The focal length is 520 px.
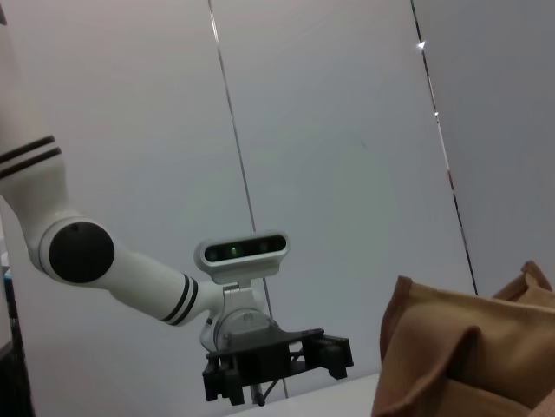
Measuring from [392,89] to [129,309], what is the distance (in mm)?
614

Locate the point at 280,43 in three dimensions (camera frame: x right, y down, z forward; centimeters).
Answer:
(-0.5, -29.8, 94.7)

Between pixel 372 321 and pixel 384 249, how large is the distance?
0.133 m

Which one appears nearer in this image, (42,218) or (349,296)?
(42,218)

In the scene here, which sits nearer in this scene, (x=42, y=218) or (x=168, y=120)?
(x=42, y=218)

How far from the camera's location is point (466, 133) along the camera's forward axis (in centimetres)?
94.5

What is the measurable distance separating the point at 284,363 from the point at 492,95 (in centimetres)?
61.9

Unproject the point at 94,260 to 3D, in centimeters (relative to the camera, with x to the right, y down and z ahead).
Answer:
(-17.4, 4.6, 48.5)

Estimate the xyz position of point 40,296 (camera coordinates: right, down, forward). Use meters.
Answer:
(-0.381, 0.136, 0.832)

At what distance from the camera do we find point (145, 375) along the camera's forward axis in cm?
86.0

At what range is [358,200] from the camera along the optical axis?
37.95 inches

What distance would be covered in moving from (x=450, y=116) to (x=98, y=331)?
717 millimetres

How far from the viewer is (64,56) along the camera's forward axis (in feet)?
2.816

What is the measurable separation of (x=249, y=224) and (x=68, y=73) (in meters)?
0.382

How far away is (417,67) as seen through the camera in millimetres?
1009

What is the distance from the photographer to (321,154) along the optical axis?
952 millimetres

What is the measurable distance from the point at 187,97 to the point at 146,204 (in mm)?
195

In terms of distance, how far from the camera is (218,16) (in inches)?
36.35

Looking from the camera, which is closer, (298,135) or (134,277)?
(134,277)

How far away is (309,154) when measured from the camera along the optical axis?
3.106ft

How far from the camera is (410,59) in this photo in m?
1.007
